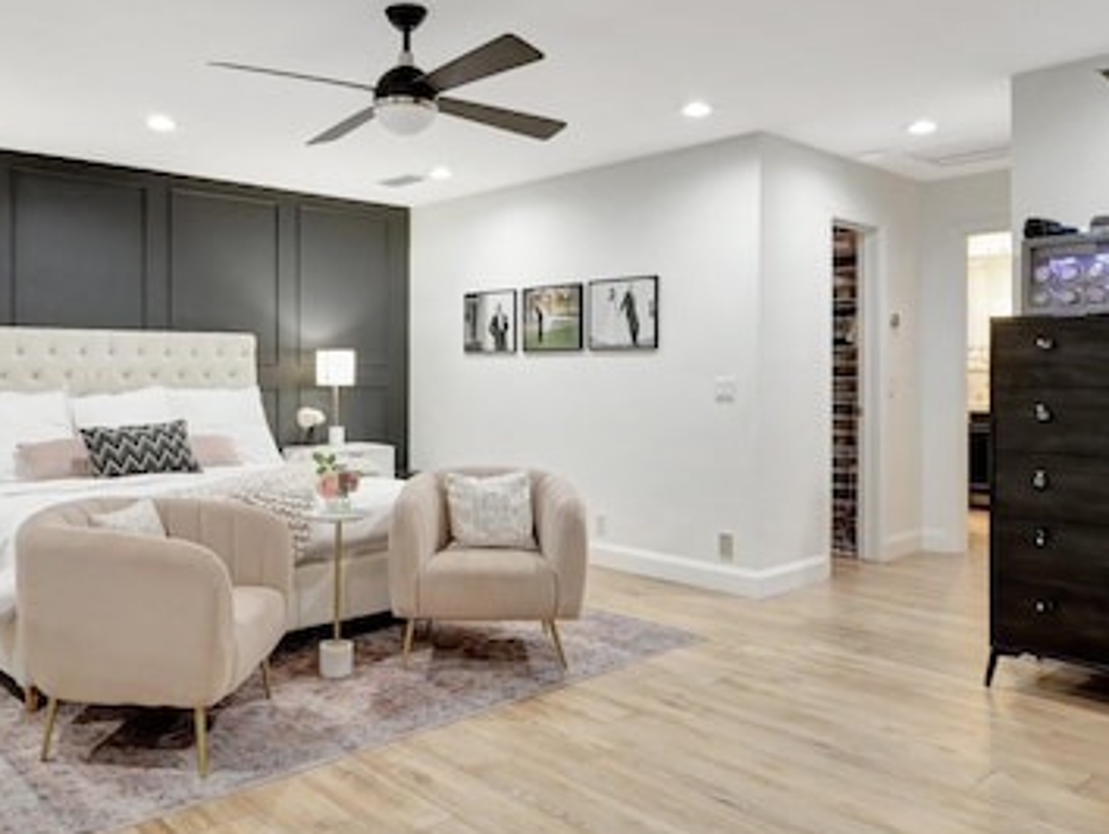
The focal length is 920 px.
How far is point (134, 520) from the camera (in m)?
3.50
